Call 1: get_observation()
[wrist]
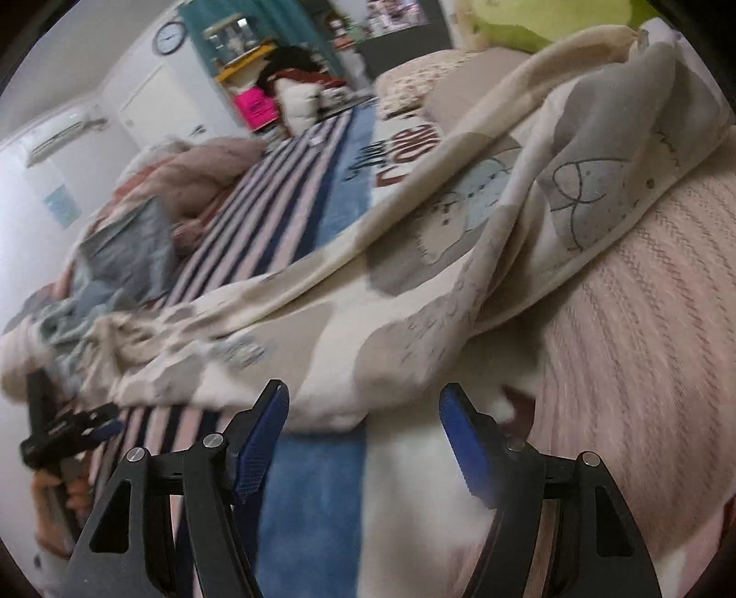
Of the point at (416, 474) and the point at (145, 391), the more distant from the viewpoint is the point at (145, 391).
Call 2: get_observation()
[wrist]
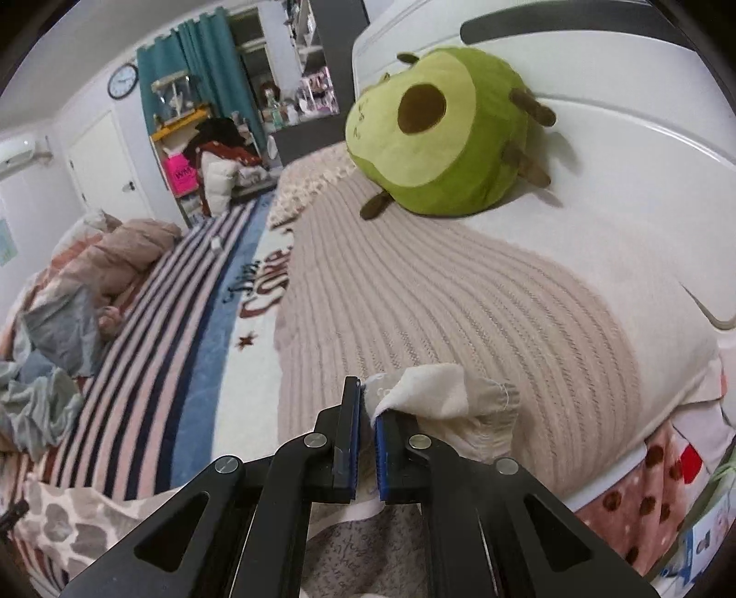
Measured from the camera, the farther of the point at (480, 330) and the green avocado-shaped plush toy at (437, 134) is the green avocado-shaped plush toy at (437, 134).
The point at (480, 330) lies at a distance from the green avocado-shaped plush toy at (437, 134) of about 27.7 cm.
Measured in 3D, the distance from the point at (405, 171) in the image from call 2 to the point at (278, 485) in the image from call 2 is 39.2 cm.
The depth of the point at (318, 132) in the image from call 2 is 113.7 cm.
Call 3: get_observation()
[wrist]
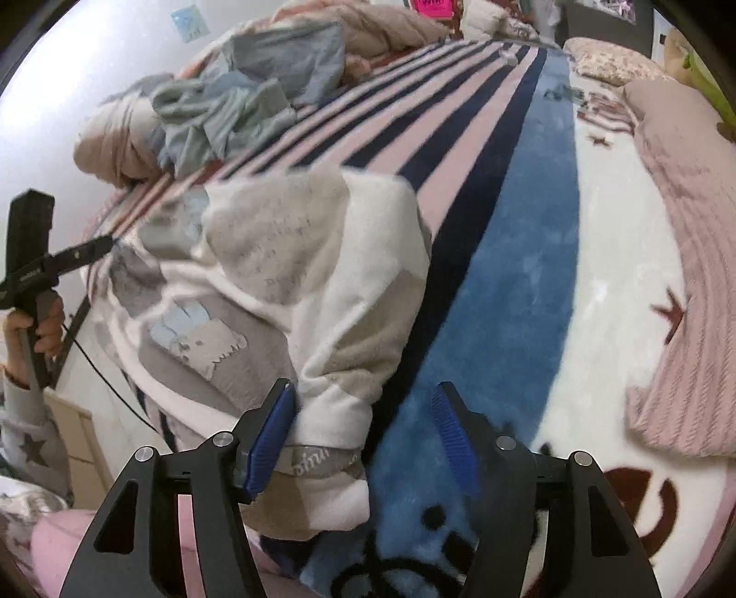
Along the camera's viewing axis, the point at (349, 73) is 45.0 cm out.
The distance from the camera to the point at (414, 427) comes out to 12.3 cm.
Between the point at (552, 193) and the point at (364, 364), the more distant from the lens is the point at (552, 193).
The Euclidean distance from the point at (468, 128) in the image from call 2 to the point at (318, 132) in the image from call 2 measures 111.4 cm.
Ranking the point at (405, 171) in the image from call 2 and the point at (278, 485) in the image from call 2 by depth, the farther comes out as the point at (405, 171) in the image from call 2.
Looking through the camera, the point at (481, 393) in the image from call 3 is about 12.0 cm away.
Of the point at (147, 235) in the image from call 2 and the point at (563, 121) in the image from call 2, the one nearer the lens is the point at (563, 121) in the image from call 2.
